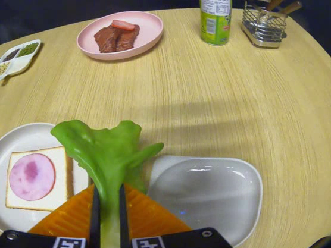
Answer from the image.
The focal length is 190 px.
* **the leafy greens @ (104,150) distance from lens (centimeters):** 16.2
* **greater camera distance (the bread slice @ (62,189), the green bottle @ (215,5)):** green bottle
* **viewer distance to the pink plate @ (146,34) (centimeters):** 41.4
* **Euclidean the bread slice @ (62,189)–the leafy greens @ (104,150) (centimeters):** 10.9
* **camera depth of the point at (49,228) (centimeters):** 7.6
